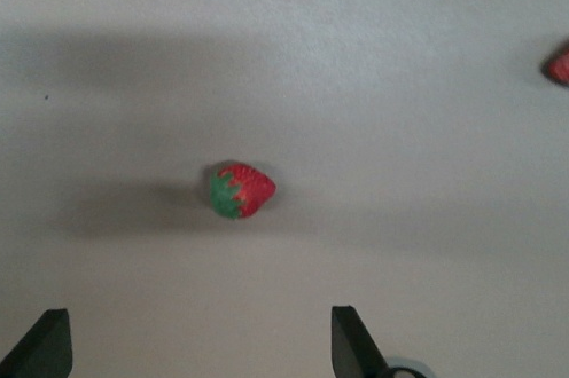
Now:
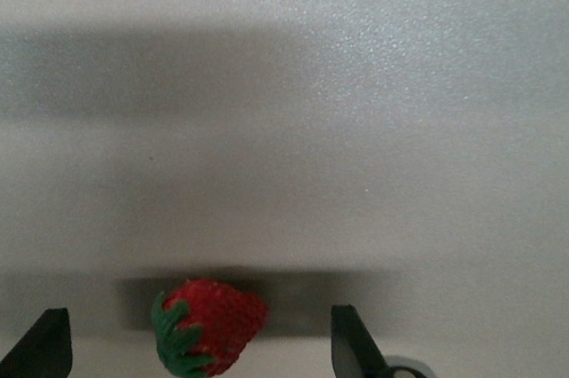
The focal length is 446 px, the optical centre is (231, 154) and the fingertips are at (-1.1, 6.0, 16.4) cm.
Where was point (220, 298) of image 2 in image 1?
[251, 175]
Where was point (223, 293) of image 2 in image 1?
[253, 173]
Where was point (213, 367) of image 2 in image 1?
[246, 209]
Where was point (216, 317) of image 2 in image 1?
[249, 183]
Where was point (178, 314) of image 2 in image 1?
[228, 179]
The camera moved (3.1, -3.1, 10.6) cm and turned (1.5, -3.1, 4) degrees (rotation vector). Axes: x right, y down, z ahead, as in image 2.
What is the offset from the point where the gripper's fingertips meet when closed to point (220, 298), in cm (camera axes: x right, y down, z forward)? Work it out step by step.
In image 1: (251, 175)
Lens distortion: small
Without the rotation = (251, 175) rotated by (-1.5, 3.1, -4) degrees = (277, 185)
Disparity in y = 185 − 298 = -113 px
Pixels from centre = 185 − 154 = 31 px
Depth = (focal length × move down − pixels from centre × move ahead) / disparity = (446 × (-3.1) − 31 × 10.6) / (-113) = (-1382.6 − 328.6) / (-113) = -1711.2 / (-113) = 15.1 cm
Right of the camera = (x − centre x) × depth / focal length = (220 − 231) × 15.1 / 446 = -0.4 cm
Down from the camera = (y − centre y) × depth / focal length = (298 − 154) × 15.1 / 446 = 4.9 cm
From the fingertips = (right, down, depth) − fingertips = (-0.4, 4.9, 15.1) − (-1.1, 6.0, 16.4) = (0.7, -1.1, -1.3) cm
Between the fingers? maybe
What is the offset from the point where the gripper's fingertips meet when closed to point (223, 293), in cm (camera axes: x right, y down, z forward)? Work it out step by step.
In image 1: (253, 173)
Lens distortion: small
Without the rotation = (253, 173) rotated by (-1.5, 3.1, -4) degrees = (279, 182)
Disparity in y = 182 − 293 = -111 px
Pixels from centre = 182 − 154 = 28 px
Depth = (focal length × move down − pixels from centre × move ahead) / disparity = (446 × (-3.1) − 28 × 10.6) / (-111) = (-1382.6 − 296.8) / (-111) = -1679.4 / (-111) = 15.1 cm
Right of the camera = (x − centre x) × depth / focal length = (223 − 231) × 15.1 / 446 = -0.3 cm
Down from the camera = (y − centre y) × depth / focal length = (293 − 154) × 15.1 / 446 = 4.7 cm
From the fingertips = (right, down, depth) − fingertips = (-0.3, 4.7, 15.1) − (-1.1, 6.0, 16.4) = (0.8, -1.3, -1.3) cm
Between the fingers? maybe
